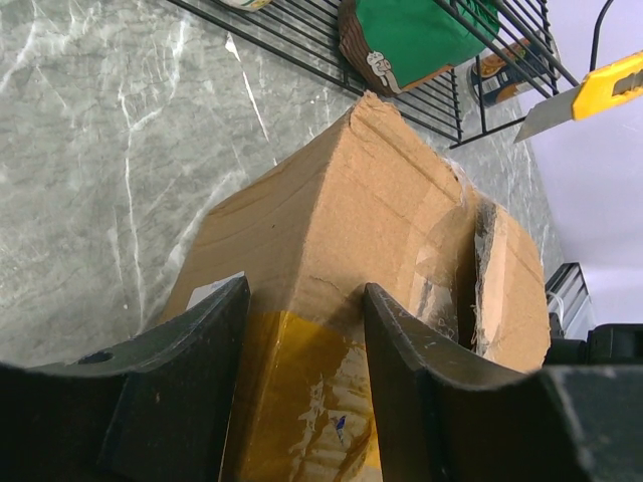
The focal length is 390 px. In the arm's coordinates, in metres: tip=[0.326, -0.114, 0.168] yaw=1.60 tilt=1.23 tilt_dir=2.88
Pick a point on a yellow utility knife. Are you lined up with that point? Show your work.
Yellow utility knife: at (615, 84)
Where the gripper would land if lowered straight down: (304, 290)
Gap right in the image ~ 0.118 m
Gap up in the image ~ 0.099 m
Image right, in the arm's axes = (cos(yaw), sin(yaw)) = (cos(1.60), sin(1.60)) = (-0.029, 1.000)
Image up, in the arm's axes = (-sin(yaw), cos(yaw)) = (-1.000, -0.029)
Move = gap right * image right + gap up * image up = 0.118 * (-0.029, 1.000) + 0.099 * (-1.000, -0.029) = (-0.102, 0.115) m
Target = tip + move = (0.326, -0.114) + (-0.102, 0.115) = (0.224, 0.001) m
Length of the move = sqrt((-0.102)**2 + 0.115**2) = 0.154 m
Lined up (within 0.02 m)? 0.154 >= 0.02, so no
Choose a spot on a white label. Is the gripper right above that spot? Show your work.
White label: at (197, 291)
Where the gripper would land if lowered straight down: (304, 290)
Gap right in the image ~ -0.009 m
Gap up in the image ~ 0.006 m
Image right, in the arm's axes = (cos(yaw), sin(yaw)) = (cos(1.60), sin(1.60)) = (-0.029, 1.000)
Image up, in the arm's axes = (-sin(yaw), cos(yaw)) = (-1.000, -0.029)
Move = gap right * image right + gap up * image up = -0.009 * (-0.029, 1.000) + 0.006 * (-1.000, -0.029) = (-0.006, -0.009) m
Target = tip + move = (0.326, -0.114) + (-0.006, -0.009) = (0.320, -0.123) m
Length of the move = sqrt((-0.006)**2 + (-0.009)**2) = 0.011 m
Lined up (within 0.02 m)? 0.011 < 0.02, so yes
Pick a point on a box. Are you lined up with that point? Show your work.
Box: at (365, 206)
Where the gripper would land if lowered straight down: (304, 290)
Gap right in the image ~ 0.015 m
Gap up in the image ~ 0.032 m
Image right, in the arm's axes = (cos(yaw), sin(yaw)) = (cos(1.60), sin(1.60)) = (-0.029, 1.000)
Image up, in the arm's axes = (-sin(yaw), cos(yaw)) = (-1.000, -0.029)
Move = gap right * image right + gap up * image up = 0.015 * (-0.029, 1.000) + 0.032 * (-1.000, -0.029) = (-0.032, 0.014) m
Target = tip + move = (0.326, -0.114) + (-0.032, 0.014) = (0.294, -0.100) m
Length of the move = sqrt((-0.032)**2 + 0.014**2) = 0.035 m
Lined up (within 0.02 m)? 0.035 >= 0.02, so no
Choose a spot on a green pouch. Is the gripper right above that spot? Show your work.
Green pouch: at (400, 42)
Where the gripper would land if lowered straight down: (304, 290)
Gap right in the image ~ 0.161 m
Gap up in the image ~ 0.253 m
Image right, in the arm's axes = (cos(yaw), sin(yaw)) = (cos(1.60), sin(1.60)) = (-0.029, 1.000)
Image up, in the arm's axes = (-sin(yaw), cos(yaw)) = (-1.000, -0.029)
Move = gap right * image right + gap up * image up = 0.161 * (-0.029, 1.000) + 0.253 * (-1.000, -0.029) = (-0.258, 0.154) m
Target = tip + move = (0.326, -0.114) + (-0.258, 0.154) = (0.068, 0.040) m
Length of the move = sqrt((-0.258)**2 + 0.154**2) = 0.300 m
Lined up (within 0.02 m)? 0.300 >= 0.02, so no
